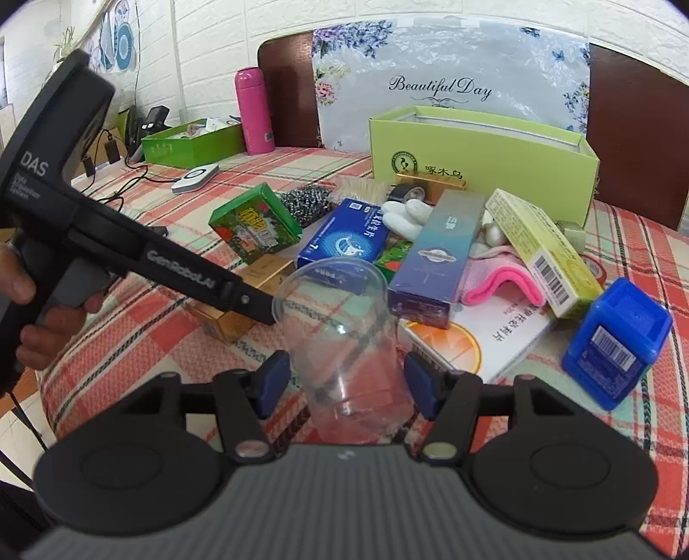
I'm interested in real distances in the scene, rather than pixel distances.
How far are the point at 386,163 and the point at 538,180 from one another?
0.621ft

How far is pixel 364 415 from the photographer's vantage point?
0.369 feet

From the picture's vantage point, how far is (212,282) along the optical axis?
5.18 inches

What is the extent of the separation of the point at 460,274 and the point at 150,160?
32.27 inches

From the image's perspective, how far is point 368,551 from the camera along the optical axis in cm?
3.3

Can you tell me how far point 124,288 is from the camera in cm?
26.3

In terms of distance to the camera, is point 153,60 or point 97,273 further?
point 153,60

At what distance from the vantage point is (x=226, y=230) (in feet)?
0.719

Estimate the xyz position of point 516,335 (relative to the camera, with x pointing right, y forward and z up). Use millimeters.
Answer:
(103, 171, -34)

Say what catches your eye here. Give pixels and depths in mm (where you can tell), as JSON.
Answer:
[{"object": "clear plastic cup", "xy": [344, 340]}, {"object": "green tray", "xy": [191, 144], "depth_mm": 547}]

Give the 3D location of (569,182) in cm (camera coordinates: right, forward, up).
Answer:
(23.8, 26.8, 10.2)

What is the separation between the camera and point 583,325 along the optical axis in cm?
14.8

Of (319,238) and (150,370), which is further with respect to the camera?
(319,238)

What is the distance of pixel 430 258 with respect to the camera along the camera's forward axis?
0.197 meters

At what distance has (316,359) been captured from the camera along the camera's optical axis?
0.423 feet

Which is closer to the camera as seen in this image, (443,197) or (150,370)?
(150,370)

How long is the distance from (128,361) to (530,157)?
41.2 centimetres

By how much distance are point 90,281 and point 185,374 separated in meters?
0.093
